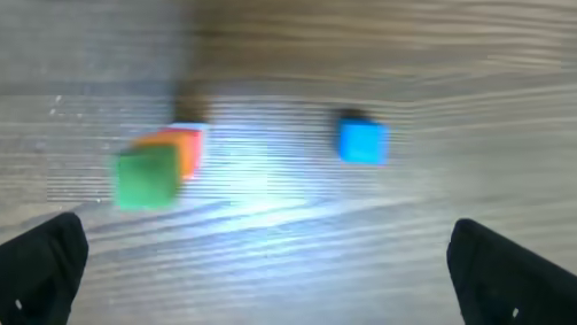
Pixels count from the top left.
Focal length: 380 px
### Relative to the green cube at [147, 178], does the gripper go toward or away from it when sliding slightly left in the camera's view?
toward

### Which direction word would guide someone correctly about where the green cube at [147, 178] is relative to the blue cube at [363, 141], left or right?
left

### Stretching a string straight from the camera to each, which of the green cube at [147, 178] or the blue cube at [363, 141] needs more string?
the blue cube

